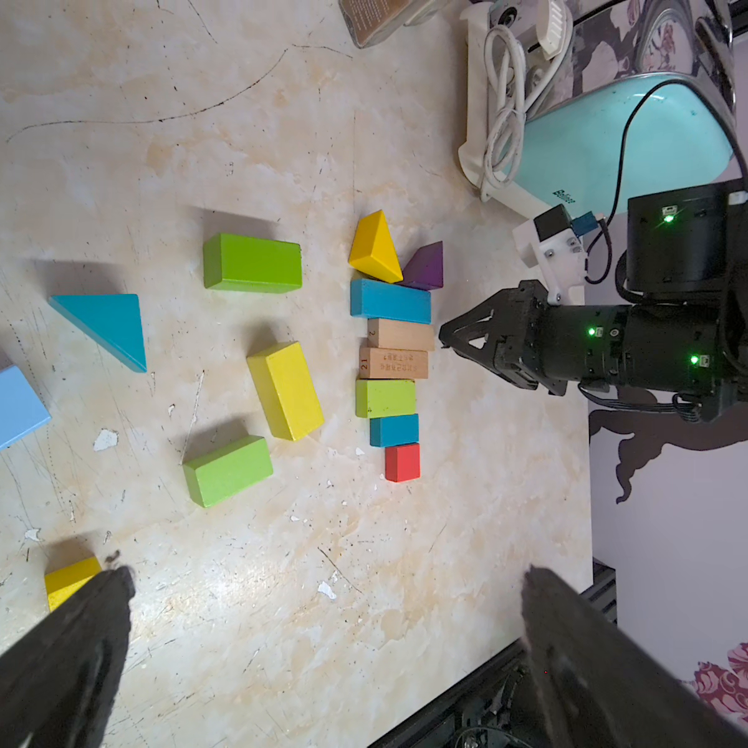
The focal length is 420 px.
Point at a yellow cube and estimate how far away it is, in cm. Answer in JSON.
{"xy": [278, 367], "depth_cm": 28.1}
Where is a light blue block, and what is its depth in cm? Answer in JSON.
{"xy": [378, 300], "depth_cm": 36.0}
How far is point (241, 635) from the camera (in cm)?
29.0
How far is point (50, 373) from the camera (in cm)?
22.8
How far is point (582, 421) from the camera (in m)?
0.63
